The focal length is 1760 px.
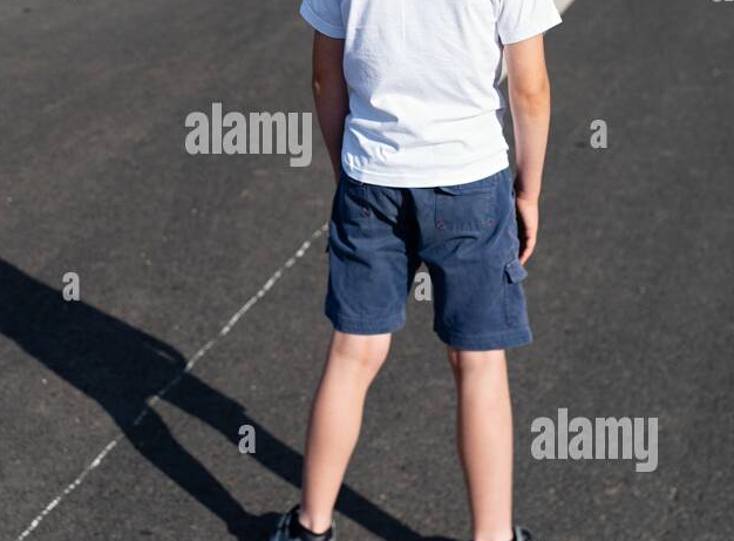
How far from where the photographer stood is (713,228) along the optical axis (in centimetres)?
621

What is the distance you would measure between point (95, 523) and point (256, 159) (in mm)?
2874

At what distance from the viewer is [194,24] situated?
8.64m

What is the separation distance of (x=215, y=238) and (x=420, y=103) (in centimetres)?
234

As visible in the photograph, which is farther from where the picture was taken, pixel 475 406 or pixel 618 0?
pixel 618 0

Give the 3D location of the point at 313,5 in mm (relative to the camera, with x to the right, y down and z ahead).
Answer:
(-111, -556, 3675)

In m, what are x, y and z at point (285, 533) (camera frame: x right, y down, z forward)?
(-0.18, 0.59, 3.97)

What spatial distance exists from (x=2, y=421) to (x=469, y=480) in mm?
1338

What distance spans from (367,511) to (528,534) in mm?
406

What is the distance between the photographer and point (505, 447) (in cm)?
392

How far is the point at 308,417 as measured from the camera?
14.0 feet

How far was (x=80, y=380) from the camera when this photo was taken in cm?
486

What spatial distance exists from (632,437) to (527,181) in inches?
44.0

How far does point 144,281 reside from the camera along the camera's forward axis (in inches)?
218

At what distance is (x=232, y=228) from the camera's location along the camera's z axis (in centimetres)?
602

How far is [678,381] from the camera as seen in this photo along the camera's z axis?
16.3 feet

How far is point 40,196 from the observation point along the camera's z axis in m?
6.23

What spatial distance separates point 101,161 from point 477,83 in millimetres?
3178

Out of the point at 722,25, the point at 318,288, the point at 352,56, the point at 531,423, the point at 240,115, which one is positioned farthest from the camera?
the point at 722,25

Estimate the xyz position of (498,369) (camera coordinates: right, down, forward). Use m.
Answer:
(0.29, 0.21, 3.89)

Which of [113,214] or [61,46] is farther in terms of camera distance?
[61,46]

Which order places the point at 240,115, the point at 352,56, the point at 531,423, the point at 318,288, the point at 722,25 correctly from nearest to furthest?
1. the point at 352,56
2. the point at 531,423
3. the point at 318,288
4. the point at 240,115
5. the point at 722,25

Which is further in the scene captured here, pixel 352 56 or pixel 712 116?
pixel 712 116
